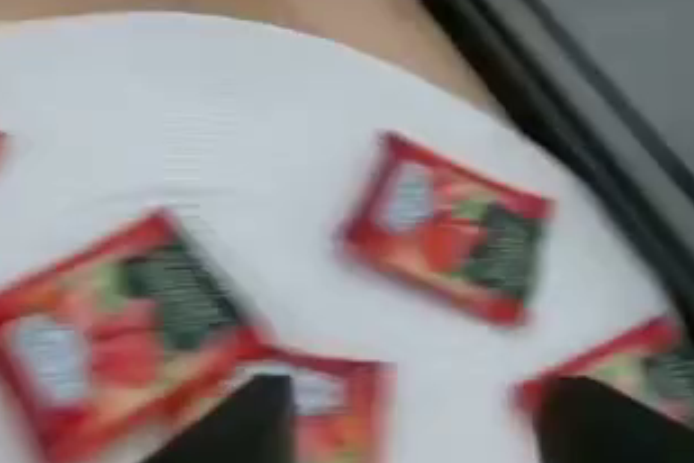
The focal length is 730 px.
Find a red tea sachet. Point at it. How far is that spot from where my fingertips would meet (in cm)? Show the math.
Where the fingertips would meet: at (417, 391), depth ≈ 10.9 cm
Red tea sachet: at (115, 331), depth ≈ 22.9 cm
Forward = object depth - fingertip depth = 22.9 - 10.9 = 12.0 cm
Right of the fingertips ≈ -8.4 cm
Down from the fingertips ≈ 0.2 cm
Distance = sqrt(forward^2 + right^2 + down^2) = sqrt(12.0^2 + (-8.4)^2 + 0.2^2) = 14.6 cm
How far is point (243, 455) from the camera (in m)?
0.07
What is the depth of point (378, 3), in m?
0.36
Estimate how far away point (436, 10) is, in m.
0.36
